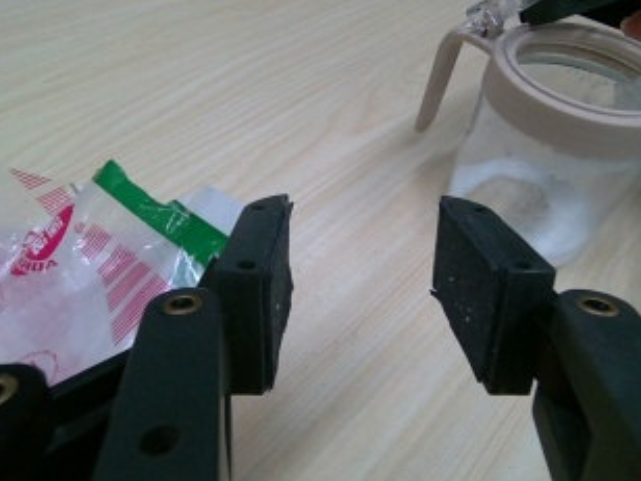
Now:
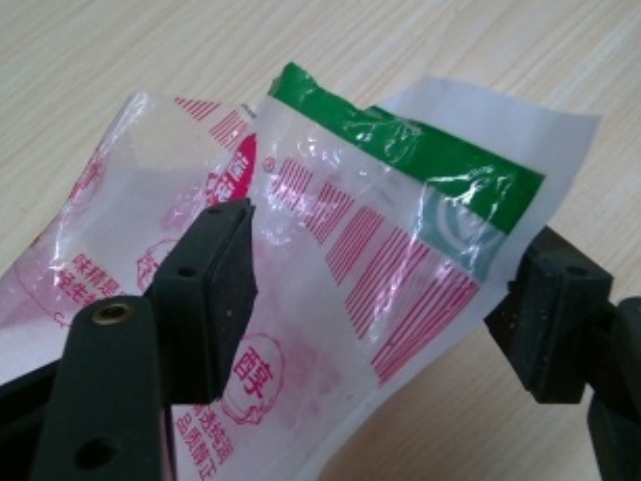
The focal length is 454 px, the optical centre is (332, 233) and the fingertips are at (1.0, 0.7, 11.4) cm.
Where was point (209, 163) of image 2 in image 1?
[31, 222]
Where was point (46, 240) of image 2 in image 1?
out of view
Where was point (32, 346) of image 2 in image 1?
out of view
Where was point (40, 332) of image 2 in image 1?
out of view
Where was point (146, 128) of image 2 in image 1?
out of view
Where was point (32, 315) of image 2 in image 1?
out of view
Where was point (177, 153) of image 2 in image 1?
[4, 210]
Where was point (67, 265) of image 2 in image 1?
out of view
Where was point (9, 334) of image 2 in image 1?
out of view
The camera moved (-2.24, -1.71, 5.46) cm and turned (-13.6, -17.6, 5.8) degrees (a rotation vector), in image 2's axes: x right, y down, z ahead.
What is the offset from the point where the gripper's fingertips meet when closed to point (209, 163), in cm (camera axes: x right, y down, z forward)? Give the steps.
Match in image 1: (31, 222)
Lens distortion: small
With the camera's turn undone = (31, 222) rotated by (13.6, 17.6, -5.8) degrees = (193, 141)
Disparity in y = 141 − 163 = -22 px
Pixels from centre = 141 − 233 = -92 px
Depth = (focal length × move down − pixels from centre × move ahead) / disparity = (454 × (-1.71) − (-92) × 5.46) / (-22) = (-776.34 − (-502.32)) / (-22) = -274.02 / (-22) = 12.5 cm
Right of the camera = (x − centre x) × depth / focal length = (209 − 332) × 12.5 / 454 = -3.4 cm
Down from the camera = (y − centre y) × depth / focal length = (163 − 233) × 12.5 / 454 = -1.9 cm
From the fingertips = (right, down, depth) − fingertips = (-3.4, -1.9, 12.5) − (1.0, 0.7, 11.4) = (-4.4, -2.6, 1.1) cm
Between the fingers? no
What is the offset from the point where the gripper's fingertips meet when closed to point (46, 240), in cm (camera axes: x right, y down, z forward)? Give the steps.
Match in image 1: out of view, so can't triangulate
Depth by eye ≈ 12.1 cm
Right of the camera = (x − centre x) × depth / focal length = (46 − 332) × 12.1 / 454 = -7.6 cm
Down from the camera = (y − centre y) × depth / focal length = (240 − 233) × 12.1 / 454 = 0.2 cm
From the fingertips = (right, down, depth) − fingertips = (-7.6, 0.2, 12.1) − (1.0, 0.7, 11.4) = (-8.6, -0.5, 0.7) cm
Between the fingers? no
